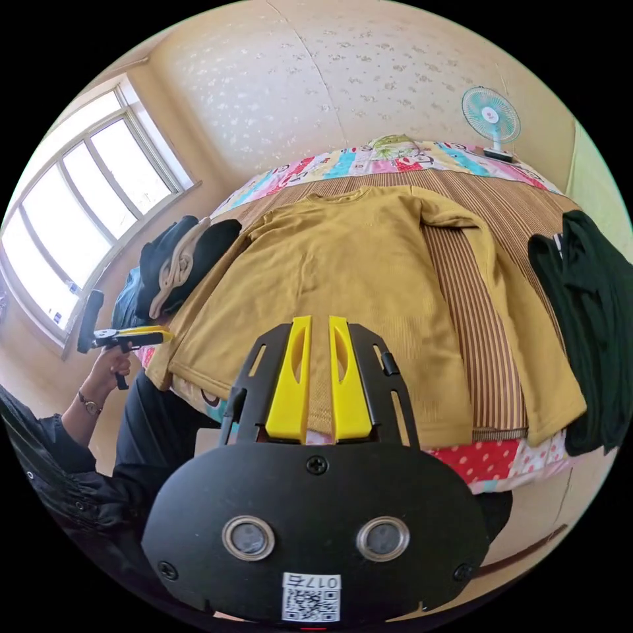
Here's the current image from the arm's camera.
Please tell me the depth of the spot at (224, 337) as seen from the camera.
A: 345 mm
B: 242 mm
A
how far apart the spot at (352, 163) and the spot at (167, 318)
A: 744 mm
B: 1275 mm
B
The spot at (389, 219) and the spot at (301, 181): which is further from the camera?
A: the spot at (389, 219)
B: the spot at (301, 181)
B
